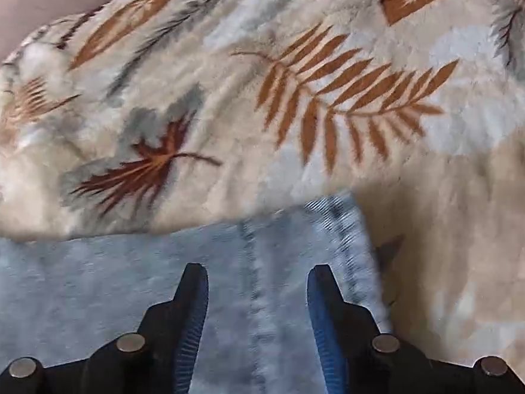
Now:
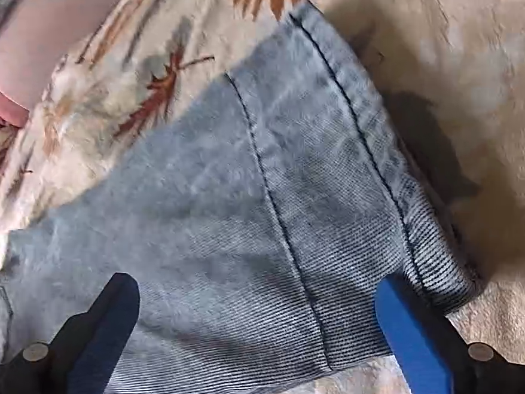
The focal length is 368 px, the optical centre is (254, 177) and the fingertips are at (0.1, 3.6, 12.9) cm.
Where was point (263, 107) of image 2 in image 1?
[274, 286]
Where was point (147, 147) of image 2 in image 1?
[128, 247]
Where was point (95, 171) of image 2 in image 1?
[53, 216]
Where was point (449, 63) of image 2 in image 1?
[452, 327]
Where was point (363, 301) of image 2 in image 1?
out of view
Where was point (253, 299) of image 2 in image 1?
out of view
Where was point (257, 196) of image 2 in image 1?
[244, 373]
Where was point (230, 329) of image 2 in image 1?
out of view
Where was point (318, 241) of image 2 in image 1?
out of view
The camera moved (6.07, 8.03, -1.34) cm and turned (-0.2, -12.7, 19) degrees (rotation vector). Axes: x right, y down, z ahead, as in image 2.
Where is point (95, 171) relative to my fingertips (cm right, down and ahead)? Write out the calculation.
Same point in image 1: (53, 216)
Lens distortion: too large to triangulate
Depth by eye ≈ 31.9 cm
Right of the camera ≈ -14.6 cm
Down from the camera ≈ -0.6 cm
Offset = (right, down, depth) - fingertips = (-14.6, -0.6, 31.9) - (0.1, 3.6, 12.9) = (-14.7, -4.2, 19.0) cm
Between the fingers? no
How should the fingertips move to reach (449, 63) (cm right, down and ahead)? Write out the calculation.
Same point in image 1: (452, 327)
Lens distortion: too large to triangulate
Depth by eye ≈ 13.6 cm
Right of the camera ≈ 8.4 cm
Down from the camera ≈ -4.9 cm
Offset = (right, down, depth) - fingertips = (8.4, -4.9, 13.6) - (0.1, 3.6, 12.9) = (8.3, -8.5, 0.7) cm
Between the fingers? no
